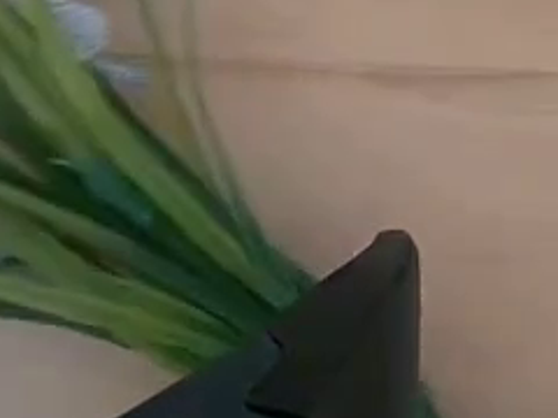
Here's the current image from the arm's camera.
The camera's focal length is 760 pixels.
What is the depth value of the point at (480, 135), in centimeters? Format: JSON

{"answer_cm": 18.2}

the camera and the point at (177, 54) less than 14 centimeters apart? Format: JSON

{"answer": false}

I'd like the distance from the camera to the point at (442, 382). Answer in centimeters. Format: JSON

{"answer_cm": 17.9}

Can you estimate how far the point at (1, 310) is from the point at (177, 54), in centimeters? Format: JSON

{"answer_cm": 6.7}

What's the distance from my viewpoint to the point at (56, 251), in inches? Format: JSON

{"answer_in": 6.9}

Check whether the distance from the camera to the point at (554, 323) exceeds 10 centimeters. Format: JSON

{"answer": true}

